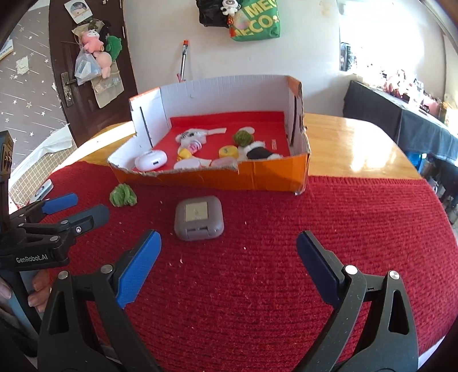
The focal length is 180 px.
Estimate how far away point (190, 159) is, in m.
0.25
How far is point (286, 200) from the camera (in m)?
0.19
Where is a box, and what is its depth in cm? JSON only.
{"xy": [232, 102], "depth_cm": 32.7}
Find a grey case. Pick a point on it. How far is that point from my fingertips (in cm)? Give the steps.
Where the fingertips would meet: at (229, 235), depth ≈ 12.9 cm
Grey case: at (197, 221), depth ≈ 16.6 cm
Forward = object depth − fingertip depth = 16.6 − 12.9 = 3.7 cm
Right of the fingertips ≈ -3.0 cm
Down from the fingertips ≈ -0.3 cm
Distance = √(forward² + right² + down²) = √(3.7² + (-3.0)² + (-0.3)²) = 4.8 cm
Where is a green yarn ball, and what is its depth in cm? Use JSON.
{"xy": [123, 195], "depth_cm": 20.9}
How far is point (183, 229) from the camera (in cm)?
16.4
